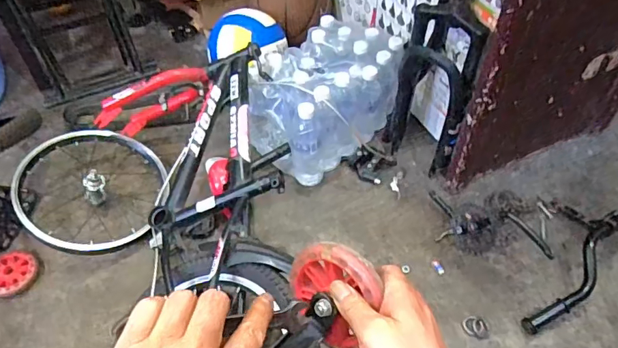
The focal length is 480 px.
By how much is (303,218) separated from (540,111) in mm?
555

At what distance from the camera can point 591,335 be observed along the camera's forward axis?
2.952 ft

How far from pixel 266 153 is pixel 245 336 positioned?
836 mm

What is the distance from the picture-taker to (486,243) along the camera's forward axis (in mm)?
1023

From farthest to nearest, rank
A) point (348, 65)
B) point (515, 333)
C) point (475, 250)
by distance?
point (348, 65) > point (475, 250) > point (515, 333)

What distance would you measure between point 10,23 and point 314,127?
804mm

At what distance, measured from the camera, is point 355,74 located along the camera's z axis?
1.055m

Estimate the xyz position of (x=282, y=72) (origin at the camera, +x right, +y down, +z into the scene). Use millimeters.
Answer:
(-58, -221, 1067)

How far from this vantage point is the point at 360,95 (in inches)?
42.23

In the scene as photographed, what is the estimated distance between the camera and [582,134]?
1.183 metres

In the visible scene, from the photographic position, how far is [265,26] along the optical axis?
123.6cm

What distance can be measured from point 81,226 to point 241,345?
84.6 centimetres

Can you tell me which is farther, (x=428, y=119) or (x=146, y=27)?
(x=146, y=27)

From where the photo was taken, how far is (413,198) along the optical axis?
3.624 feet

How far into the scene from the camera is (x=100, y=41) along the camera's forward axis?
1.485m

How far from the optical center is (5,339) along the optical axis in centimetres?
92.2

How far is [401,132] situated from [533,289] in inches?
17.97

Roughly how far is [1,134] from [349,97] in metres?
0.741

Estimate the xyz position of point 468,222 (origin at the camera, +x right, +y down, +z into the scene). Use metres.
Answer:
(0.338, 0.103, 1.030)

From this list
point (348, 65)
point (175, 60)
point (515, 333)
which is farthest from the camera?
point (175, 60)

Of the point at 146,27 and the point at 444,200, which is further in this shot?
the point at 146,27

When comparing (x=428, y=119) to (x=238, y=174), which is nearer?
(x=238, y=174)

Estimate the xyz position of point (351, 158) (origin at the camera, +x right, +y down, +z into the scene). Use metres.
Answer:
(0.102, -0.036, 1.161)
